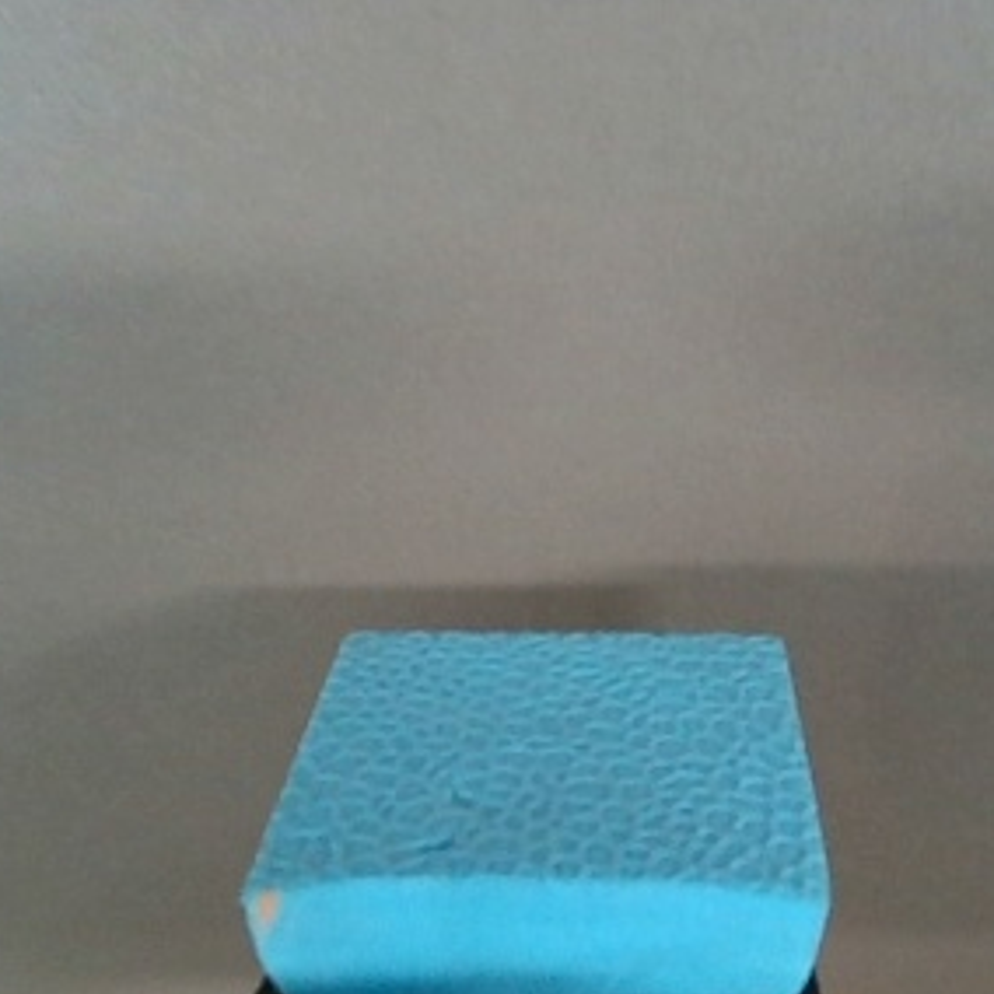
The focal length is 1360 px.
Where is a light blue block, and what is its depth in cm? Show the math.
Position in the image: (537, 887)
Endpoints: (285, 988), (799, 988)
Apparent size = 799 - 285 = 514 px
Physical size ≈ 5.3 cm
Depth = focal length × physical size / apparent size = 1360 × 5.3 / 514 = 14.0 cm
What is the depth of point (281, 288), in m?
0.217
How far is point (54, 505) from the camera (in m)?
0.228
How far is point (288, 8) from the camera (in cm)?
20.4
